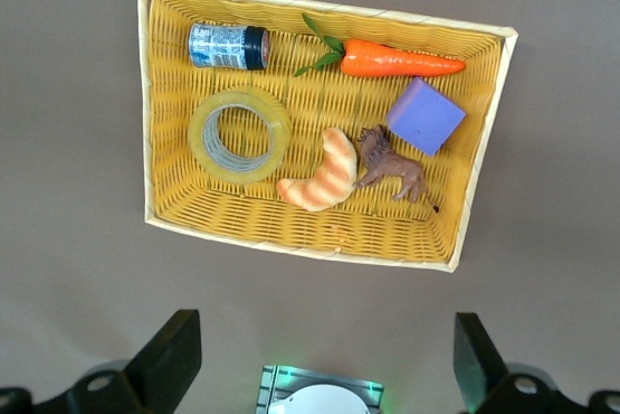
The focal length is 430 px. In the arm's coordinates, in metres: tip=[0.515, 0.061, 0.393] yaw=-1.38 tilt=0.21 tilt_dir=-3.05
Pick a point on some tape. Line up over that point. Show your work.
Tape: at (231, 168)
Spot straight below the gripper: (354, 113)
Error right in the image ≈ -0.147 m
Error up in the image ≈ -0.057 m
Image right, in the arm's axes = (cos(yaw), sin(yaw)) = (cos(-1.38), sin(-1.38)) = (0.190, -0.982)
Image up, in the arm's axes = (-sin(yaw), cos(yaw)) = (0.982, 0.190)
Move = error right × image right + error up × image up = -0.147 × (0.190, -0.982) + (-0.057) × (0.982, 0.190) = (-0.084, 0.134) m
Goal = tip + move = (0.515, 0.061) + (-0.084, 0.134) = (0.431, 0.195) m
Length of the move = √((-0.084)² + 0.134²) = 0.158 m
Lined up before moving (within 0.02 m)? 0.158 ≥ 0.02, so no
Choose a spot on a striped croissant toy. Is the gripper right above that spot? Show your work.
Striped croissant toy: at (328, 188)
Spot straight below the gripper: (354, 113)
Error right in the image ≈ -0.032 m
Error up in the image ≈ -0.087 m
Image right, in the arm's axes = (cos(yaw), sin(yaw)) = (cos(-1.38), sin(-1.38)) = (0.190, -0.982)
Image up, in the arm's axes = (-sin(yaw), cos(yaw)) = (0.982, 0.190)
Move = error right × image right + error up × image up = -0.032 × (0.190, -0.982) + (-0.087) × (0.982, 0.190) = (-0.092, 0.015) m
Goal = tip + move = (0.515, 0.061) + (-0.092, 0.015) = (0.423, 0.076) m
Length of the move = √((-0.092)² + 0.015²) = 0.093 m
Lined up (within 0.02 m)? 0.093 ≥ 0.02, so no
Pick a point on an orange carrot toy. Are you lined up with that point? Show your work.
Orange carrot toy: at (363, 59)
Spot straight below the gripper: (354, 113)
Error right in the image ≈ 0.012 m
Error up in the image ≈ 0.067 m
Image right, in the arm's axes = (cos(yaw), sin(yaw)) = (cos(-1.38), sin(-1.38)) = (0.190, -0.982)
Image up, in the arm's axes = (-sin(yaw), cos(yaw)) = (0.982, 0.190)
Move = error right × image right + error up × image up = 0.012 × (0.190, -0.982) + 0.067 × (0.982, 0.190) = (0.068, 0.001) m
Goal = tip + move = (0.515, 0.061) + (0.068, 0.001) = (0.583, 0.062) m
Length of the move = √(0.068² + 0.001²) = 0.068 m
Lined up (within 0.02 m)? 0.068 ≥ 0.02, so no
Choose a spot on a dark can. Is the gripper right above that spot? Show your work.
Dark can: at (241, 46)
Spot straight below the gripper: (354, 113)
Error right in the image ≈ -0.118 m
Error up in the image ≈ 0.083 m
Image right, in the arm's axes = (cos(yaw), sin(yaw)) = (cos(-1.38), sin(-1.38)) = (0.190, -0.982)
Image up, in the arm's axes = (-sin(yaw), cos(yaw)) = (0.982, 0.190)
Move = error right × image right + error up × image up = -0.118 × (0.190, -0.982) + 0.083 × (0.982, 0.190) = (0.059, 0.132) m
Goal = tip + move = (0.515, 0.061) + (0.059, 0.132) = (0.574, 0.193) m
Length of the move = √(0.059² + 0.132²) = 0.145 m
Lined up (within 0.02 m)? 0.145 ≥ 0.02, so no
